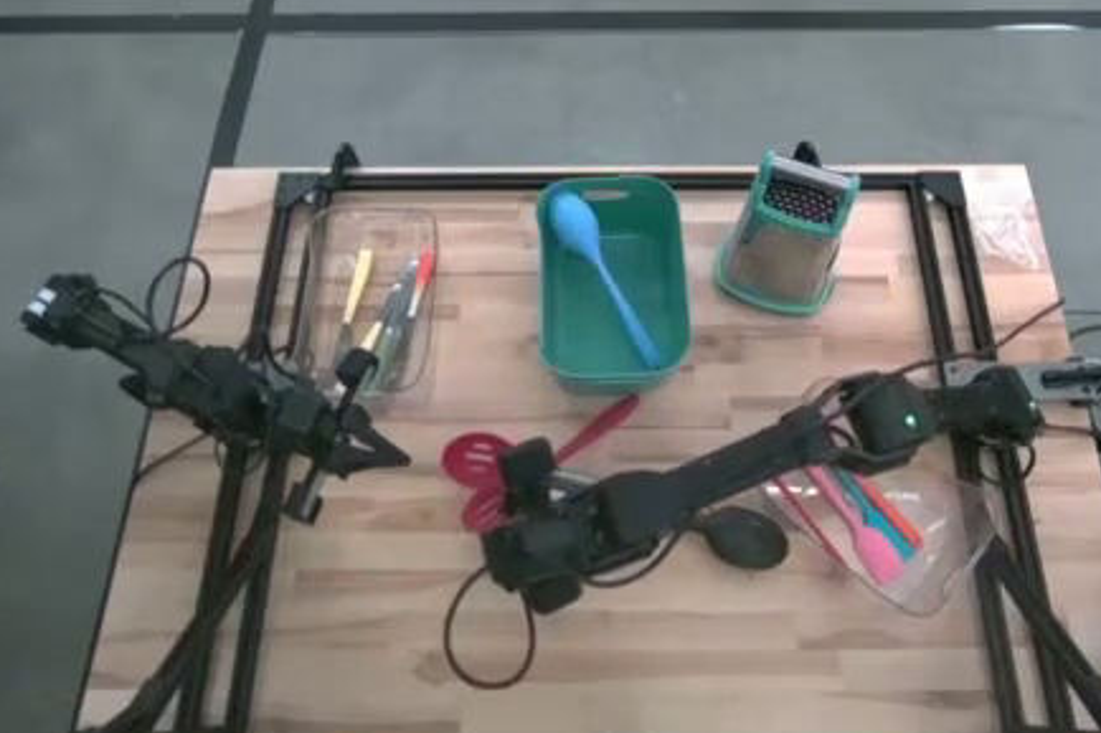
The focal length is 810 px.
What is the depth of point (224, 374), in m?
0.773
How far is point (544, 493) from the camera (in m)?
0.907
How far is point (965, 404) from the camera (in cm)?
83.5
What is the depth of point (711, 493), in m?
0.731
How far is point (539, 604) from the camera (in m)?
0.880
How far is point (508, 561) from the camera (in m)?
0.762
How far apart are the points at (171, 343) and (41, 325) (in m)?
0.172
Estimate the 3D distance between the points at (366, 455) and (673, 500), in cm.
32.4
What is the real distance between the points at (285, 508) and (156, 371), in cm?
21.4
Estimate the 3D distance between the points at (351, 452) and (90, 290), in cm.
39.4
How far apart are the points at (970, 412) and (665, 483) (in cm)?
33.6
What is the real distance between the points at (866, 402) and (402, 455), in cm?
46.7
